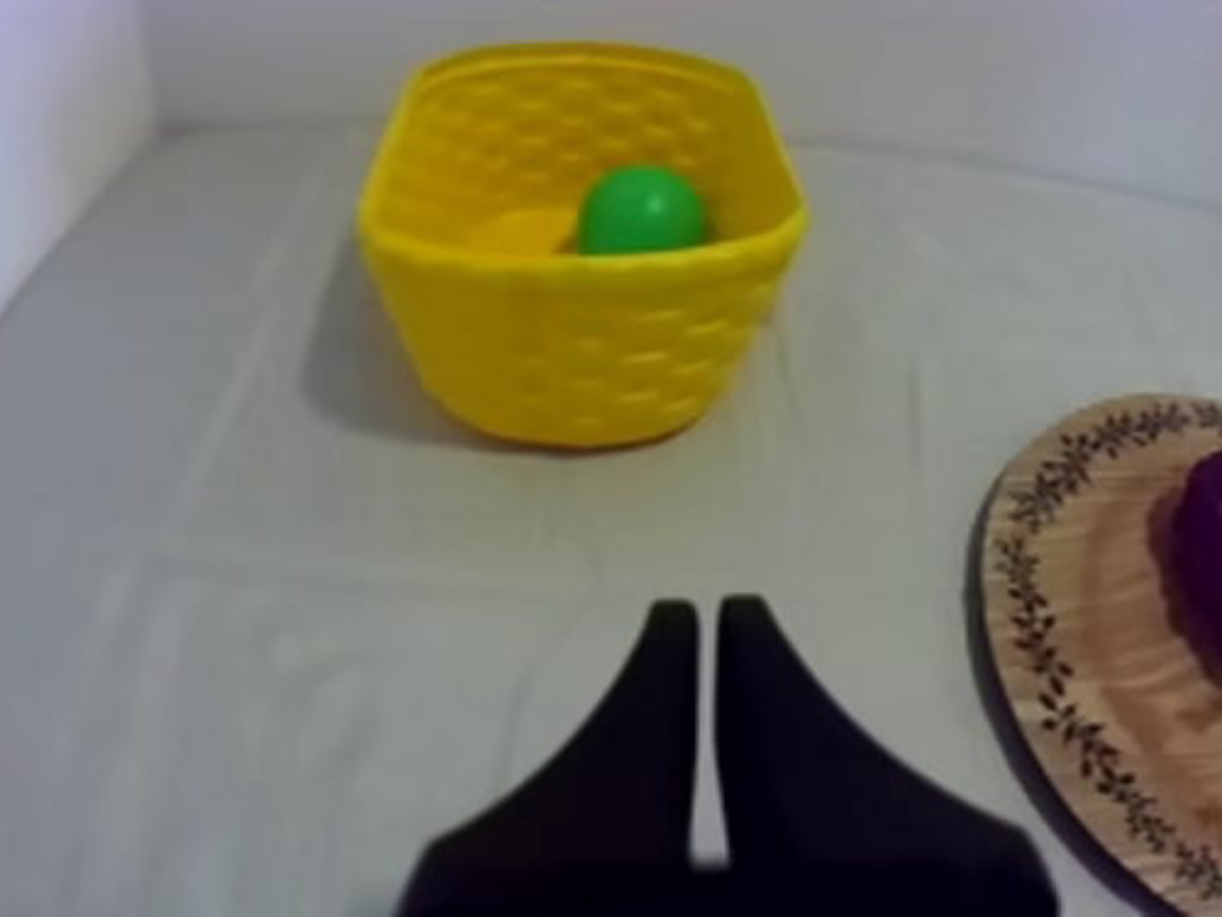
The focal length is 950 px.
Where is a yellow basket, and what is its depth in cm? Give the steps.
Position in the image: (584, 342)
Opposite edges: (359, 245), (798, 245)
Apparent size = 798 - 359 = 439 px
True size ≈ 18.3 cm
Depth = focal length × true size / apparent size = 950 × 18.3 / 439 = 39.6 cm
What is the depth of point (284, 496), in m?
0.417
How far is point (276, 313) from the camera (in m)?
0.510
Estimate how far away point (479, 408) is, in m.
0.426
